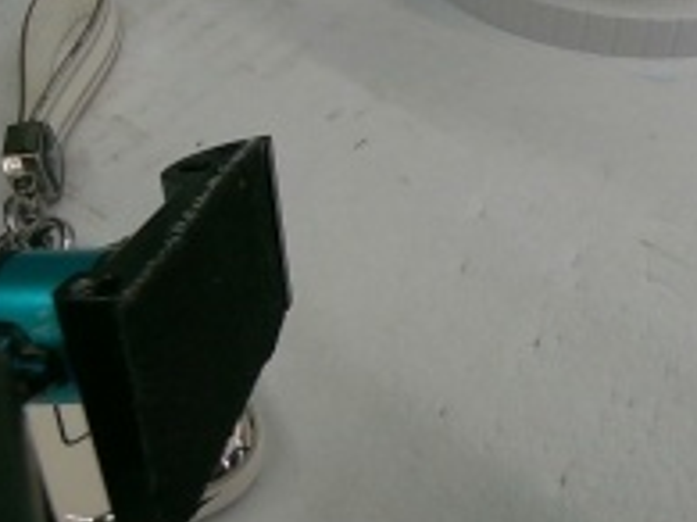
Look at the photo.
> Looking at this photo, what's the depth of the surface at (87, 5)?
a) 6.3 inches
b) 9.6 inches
b)
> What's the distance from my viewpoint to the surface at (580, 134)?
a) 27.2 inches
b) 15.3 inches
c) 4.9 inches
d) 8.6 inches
d)
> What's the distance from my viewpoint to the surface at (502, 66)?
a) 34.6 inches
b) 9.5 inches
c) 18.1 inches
b)
